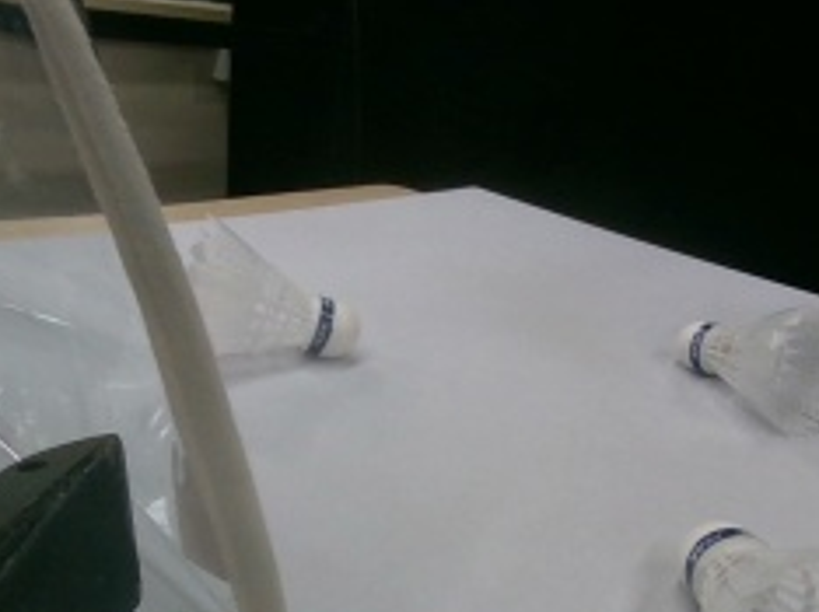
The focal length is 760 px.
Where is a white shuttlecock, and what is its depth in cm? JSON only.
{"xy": [782, 358], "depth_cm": 33.7}
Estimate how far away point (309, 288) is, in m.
0.42
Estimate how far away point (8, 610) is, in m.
0.07
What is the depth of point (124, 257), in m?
0.12
